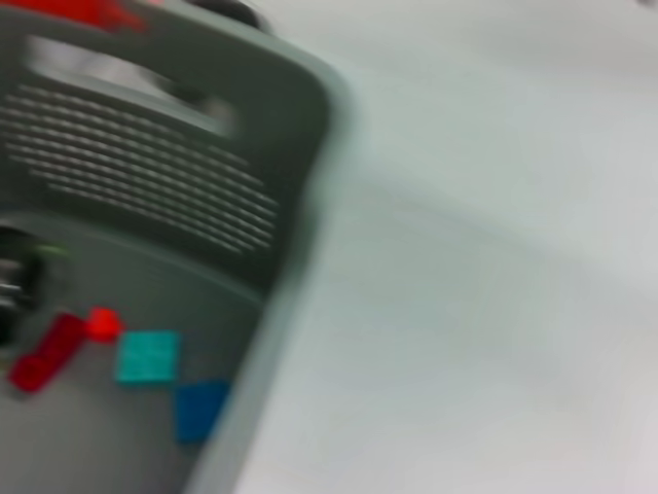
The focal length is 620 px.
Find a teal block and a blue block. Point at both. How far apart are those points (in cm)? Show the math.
Teal block: at (147, 356), depth ≈ 37.1 cm
Blue block: at (197, 409), depth ≈ 36.0 cm
Gap in the image plane ≈ 4.3 cm
Depth gap = 37.1 - 36.0 = 1.1 cm
Total distance = √(gap in the image plane² + depth gap²) = √(4.3² + 1.1²) = 4.4 cm
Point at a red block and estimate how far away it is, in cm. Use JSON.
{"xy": [46, 353], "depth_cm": 36.6}
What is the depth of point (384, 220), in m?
0.46
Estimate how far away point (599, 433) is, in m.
0.39
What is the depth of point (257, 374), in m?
0.22
